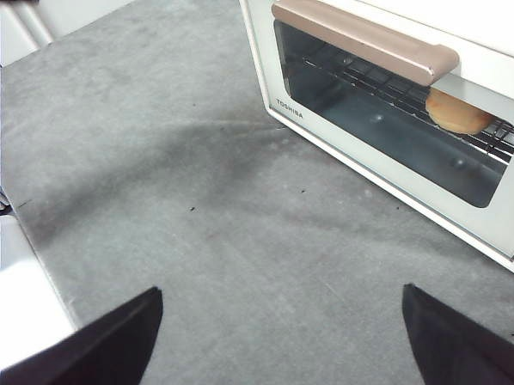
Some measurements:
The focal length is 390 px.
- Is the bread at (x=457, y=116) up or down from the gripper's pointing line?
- up
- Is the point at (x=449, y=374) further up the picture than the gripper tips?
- no
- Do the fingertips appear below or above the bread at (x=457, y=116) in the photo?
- below
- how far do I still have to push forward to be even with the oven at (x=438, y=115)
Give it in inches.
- about 8.1 inches
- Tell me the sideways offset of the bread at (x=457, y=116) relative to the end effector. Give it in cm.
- right: 13.1 centimetres
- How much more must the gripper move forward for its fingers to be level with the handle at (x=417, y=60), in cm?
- about 12.7 centimetres
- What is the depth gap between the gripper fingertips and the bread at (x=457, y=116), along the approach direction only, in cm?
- about 19.1 centimetres
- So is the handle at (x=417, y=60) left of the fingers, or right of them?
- right
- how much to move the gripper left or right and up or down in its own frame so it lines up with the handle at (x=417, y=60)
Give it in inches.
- right: 2.9 inches, up: 2.7 inches
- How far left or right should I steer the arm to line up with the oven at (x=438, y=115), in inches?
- right: 4.8 inches
